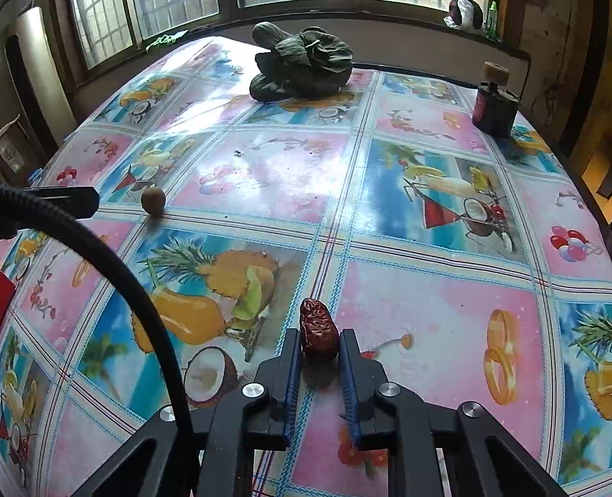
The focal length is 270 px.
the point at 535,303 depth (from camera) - 4.8 inches.
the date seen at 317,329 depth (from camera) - 4.7 inches.
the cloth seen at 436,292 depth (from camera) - 5.4 inches.
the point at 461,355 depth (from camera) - 4.5 inches.
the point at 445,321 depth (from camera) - 5.0 inches.
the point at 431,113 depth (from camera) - 11.5 inches.
